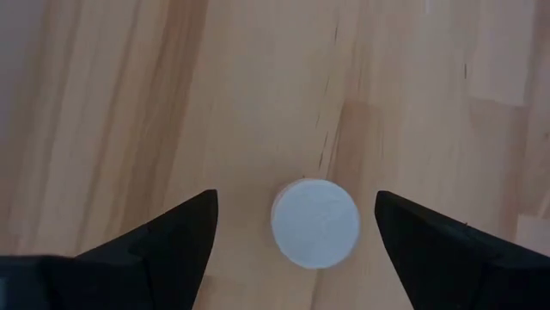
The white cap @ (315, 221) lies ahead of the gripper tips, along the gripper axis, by 0.006 metres.
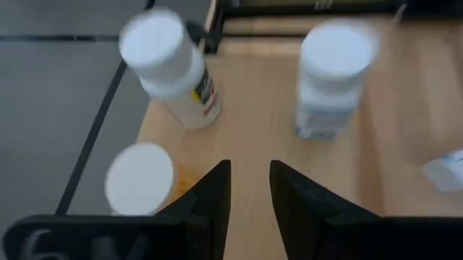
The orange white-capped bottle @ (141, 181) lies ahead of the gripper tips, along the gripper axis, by 0.021 metres.
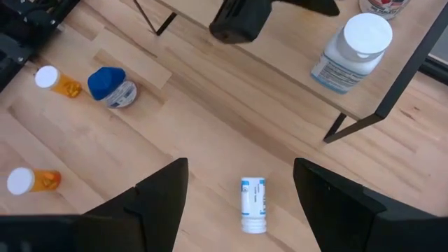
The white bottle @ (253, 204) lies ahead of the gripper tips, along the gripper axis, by 0.186 metres.
